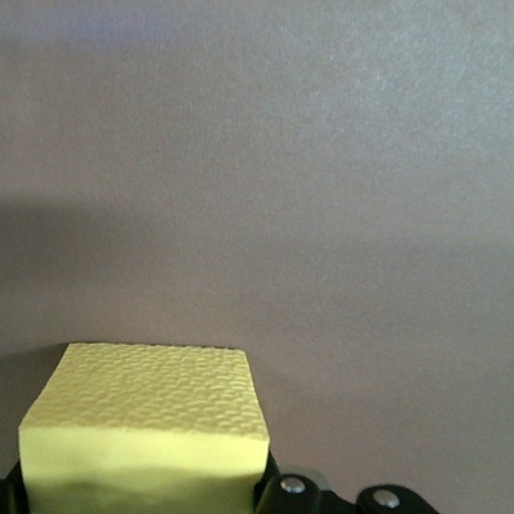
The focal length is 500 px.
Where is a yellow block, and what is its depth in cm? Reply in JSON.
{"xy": [143, 439], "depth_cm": 11.3}
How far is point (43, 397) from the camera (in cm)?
12.7
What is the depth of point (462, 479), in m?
0.185
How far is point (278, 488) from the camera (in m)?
0.112
